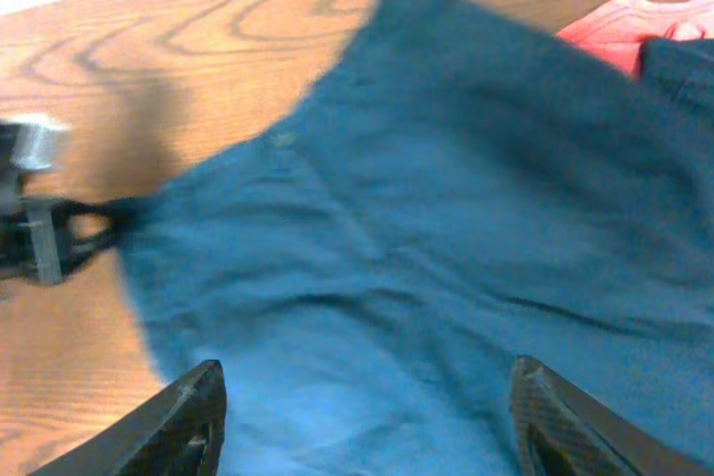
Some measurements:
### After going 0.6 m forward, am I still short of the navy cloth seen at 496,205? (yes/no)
No

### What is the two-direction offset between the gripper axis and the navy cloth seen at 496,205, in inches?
4.5 in to the right / 2.4 in down

